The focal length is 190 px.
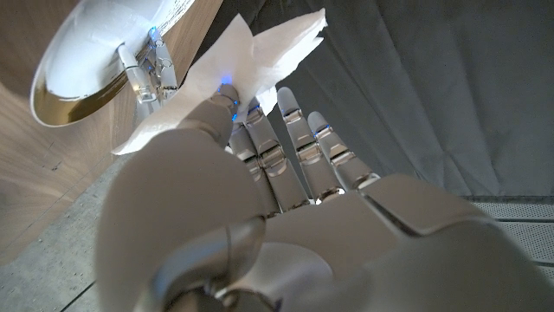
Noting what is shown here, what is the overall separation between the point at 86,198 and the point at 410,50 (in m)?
1.182

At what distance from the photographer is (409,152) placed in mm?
601

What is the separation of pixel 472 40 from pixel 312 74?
315mm

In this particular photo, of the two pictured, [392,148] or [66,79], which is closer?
[66,79]

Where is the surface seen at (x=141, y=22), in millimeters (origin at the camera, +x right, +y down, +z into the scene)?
(-185, -180, 272)

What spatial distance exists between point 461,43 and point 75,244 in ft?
4.227

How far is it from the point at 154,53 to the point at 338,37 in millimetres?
383

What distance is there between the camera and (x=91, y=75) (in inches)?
10.40

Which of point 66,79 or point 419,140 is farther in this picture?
point 419,140

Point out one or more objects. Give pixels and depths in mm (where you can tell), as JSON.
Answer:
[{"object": "plate", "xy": [87, 61], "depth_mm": 237}, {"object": "cloth", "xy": [252, 61]}]

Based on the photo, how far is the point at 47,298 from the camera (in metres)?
0.684

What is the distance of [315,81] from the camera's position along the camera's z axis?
0.547 metres

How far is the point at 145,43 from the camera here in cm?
32.3

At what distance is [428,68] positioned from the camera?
1.375 feet

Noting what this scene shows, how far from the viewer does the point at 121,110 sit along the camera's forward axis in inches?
18.15

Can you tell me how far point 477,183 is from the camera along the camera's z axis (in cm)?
59.0

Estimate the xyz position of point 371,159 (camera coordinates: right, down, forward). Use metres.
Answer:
(0.349, -0.004, 0.679)

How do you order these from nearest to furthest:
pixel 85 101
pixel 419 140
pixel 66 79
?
pixel 66 79 < pixel 85 101 < pixel 419 140
